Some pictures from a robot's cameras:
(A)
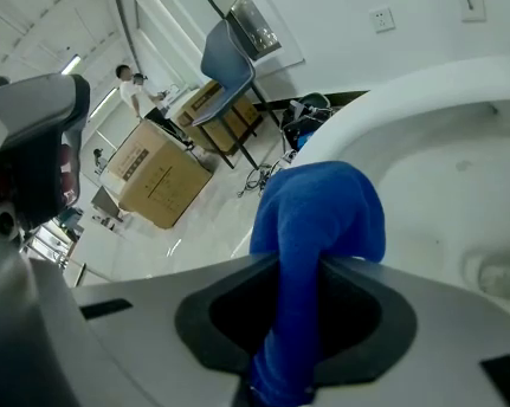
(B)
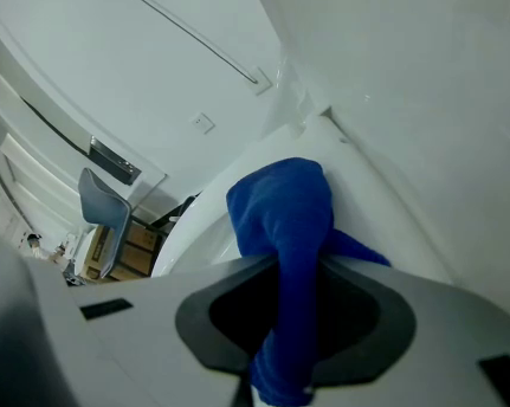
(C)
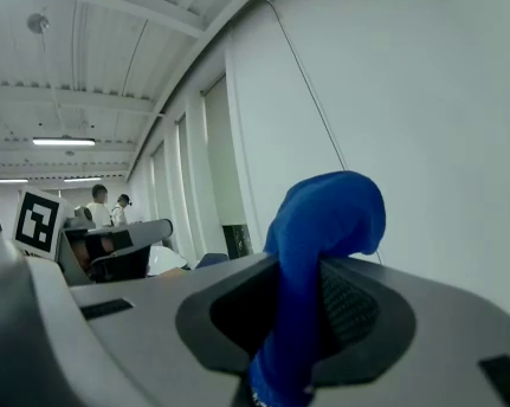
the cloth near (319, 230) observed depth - 9.8 cm
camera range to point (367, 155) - 64.3 cm
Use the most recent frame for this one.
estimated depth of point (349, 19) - 51.3 cm
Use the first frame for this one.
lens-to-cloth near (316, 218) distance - 10.0 cm
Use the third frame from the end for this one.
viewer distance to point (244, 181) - 112.4 cm
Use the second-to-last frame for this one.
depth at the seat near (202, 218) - 30.2 cm
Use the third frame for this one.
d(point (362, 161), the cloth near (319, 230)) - 73.5 cm
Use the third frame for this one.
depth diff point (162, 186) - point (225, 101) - 169.3 cm
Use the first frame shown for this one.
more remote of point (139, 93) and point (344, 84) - point (139, 93)
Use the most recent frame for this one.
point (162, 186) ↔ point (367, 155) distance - 348.8 cm
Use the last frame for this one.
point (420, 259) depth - 54.3 cm
